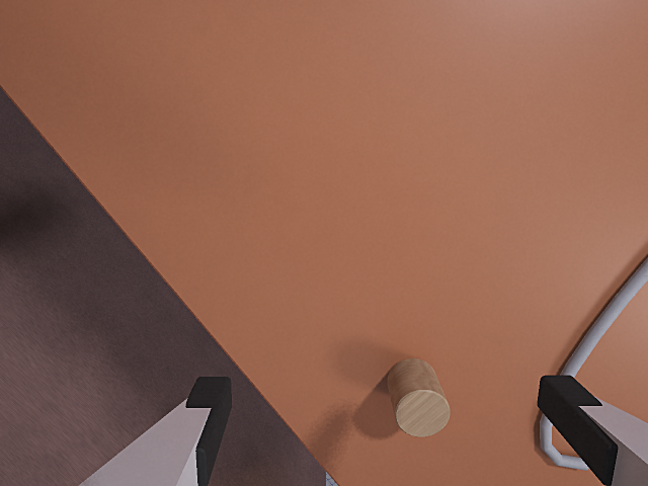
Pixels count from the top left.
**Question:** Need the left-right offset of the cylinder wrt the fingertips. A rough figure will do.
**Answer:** It comes to 1 inch to the right.

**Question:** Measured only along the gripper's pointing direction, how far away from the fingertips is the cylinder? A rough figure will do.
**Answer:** Looks like 3 inches.

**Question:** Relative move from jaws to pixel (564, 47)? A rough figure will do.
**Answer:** Head 4 inches to the right, 5 inches up and 4 inches forward.

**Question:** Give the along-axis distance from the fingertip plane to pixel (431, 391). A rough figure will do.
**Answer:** 3 inches from the fingertips.

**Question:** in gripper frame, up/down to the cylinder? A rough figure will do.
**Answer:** 2 inches down in the wrist view.

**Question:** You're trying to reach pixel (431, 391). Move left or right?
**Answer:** Hmm, right.

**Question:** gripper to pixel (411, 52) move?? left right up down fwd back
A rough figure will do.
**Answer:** That's 1 inch to the right, 5 inches up and 4 inches forward.

